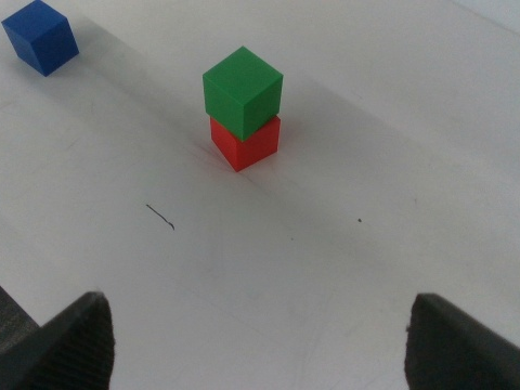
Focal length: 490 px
Only counting the approach direction, the green cube at <243, 82> is forward of the fingertip plane by 316 millimeters.
